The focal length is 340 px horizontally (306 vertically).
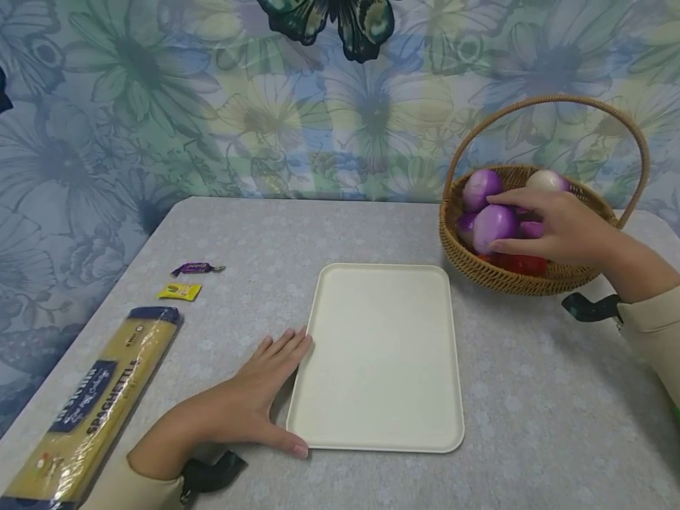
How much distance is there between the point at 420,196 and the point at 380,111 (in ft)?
0.702

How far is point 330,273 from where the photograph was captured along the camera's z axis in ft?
1.904

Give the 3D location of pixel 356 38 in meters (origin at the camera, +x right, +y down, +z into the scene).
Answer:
(0.024, -0.323, 0.455)

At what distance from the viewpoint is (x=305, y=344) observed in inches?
18.96

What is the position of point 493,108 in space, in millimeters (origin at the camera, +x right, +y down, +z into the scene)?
(241, -257, 506)

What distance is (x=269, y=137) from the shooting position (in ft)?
1.998

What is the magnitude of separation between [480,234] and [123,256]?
1.931 ft

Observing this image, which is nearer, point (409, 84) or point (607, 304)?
point (607, 304)

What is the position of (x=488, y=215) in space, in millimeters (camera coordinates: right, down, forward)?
(191, -57, 415)

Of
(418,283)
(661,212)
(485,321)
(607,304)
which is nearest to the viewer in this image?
(607,304)

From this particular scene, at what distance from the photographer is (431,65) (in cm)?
48.5

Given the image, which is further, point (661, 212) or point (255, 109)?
point (661, 212)

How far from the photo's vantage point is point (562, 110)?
0.489m

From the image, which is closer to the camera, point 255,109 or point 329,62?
point 329,62

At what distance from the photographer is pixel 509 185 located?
582 millimetres

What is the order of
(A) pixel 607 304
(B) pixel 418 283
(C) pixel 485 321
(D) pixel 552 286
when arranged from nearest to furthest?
(A) pixel 607 304 < (D) pixel 552 286 < (C) pixel 485 321 < (B) pixel 418 283

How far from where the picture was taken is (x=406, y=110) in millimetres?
552

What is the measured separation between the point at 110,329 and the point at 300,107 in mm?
484

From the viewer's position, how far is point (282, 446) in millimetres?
394

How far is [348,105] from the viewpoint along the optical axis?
56.1 centimetres

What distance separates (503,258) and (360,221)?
0.904 feet

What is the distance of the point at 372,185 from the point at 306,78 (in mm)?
238

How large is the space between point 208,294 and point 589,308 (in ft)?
1.788
